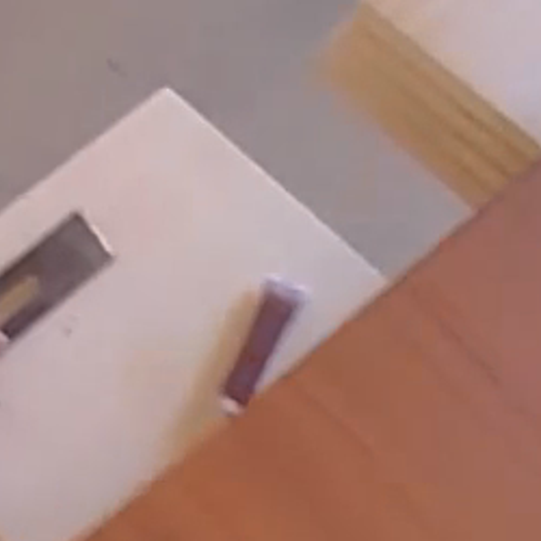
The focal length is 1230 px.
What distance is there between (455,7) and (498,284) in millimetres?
378

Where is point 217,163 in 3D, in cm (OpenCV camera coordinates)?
(-3.3, -6.6, 76.0)

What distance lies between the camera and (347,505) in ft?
1.568

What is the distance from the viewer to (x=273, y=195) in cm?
76.0

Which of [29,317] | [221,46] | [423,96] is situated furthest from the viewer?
[221,46]

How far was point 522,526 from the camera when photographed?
48.8 cm

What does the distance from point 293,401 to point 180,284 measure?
25.3 cm

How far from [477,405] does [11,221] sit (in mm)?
327

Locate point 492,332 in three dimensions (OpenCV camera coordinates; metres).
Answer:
(0.090, 0.025, 0.505)

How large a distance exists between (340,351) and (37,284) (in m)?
0.256

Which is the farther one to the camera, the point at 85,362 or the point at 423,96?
the point at 423,96

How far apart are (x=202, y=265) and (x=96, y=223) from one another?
0.224 ft

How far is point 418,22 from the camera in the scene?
32.83 inches

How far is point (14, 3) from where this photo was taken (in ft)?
5.804

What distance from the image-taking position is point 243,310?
0.719m

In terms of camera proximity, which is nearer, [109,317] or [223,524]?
[223,524]

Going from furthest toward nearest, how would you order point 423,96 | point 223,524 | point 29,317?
point 423,96, point 29,317, point 223,524

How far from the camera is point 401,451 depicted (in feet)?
1.602

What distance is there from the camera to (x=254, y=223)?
29.55 inches

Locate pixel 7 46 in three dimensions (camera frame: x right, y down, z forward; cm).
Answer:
(-37.3, -31.7, 174.1)

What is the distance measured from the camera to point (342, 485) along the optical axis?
480mm

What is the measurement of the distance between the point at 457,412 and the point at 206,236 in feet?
0.932
